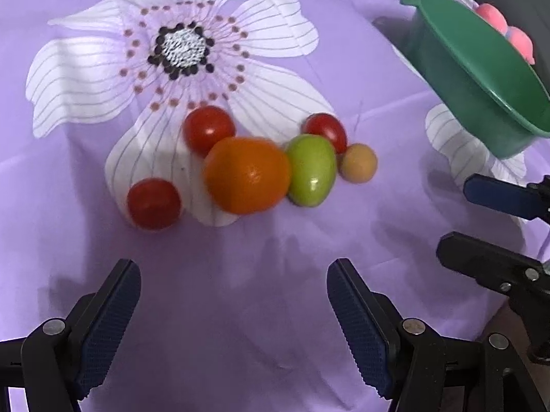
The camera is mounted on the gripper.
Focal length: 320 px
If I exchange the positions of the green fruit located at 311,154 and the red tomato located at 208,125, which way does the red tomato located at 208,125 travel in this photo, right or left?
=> right
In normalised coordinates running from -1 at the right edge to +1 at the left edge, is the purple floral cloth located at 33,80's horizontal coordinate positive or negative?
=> positive
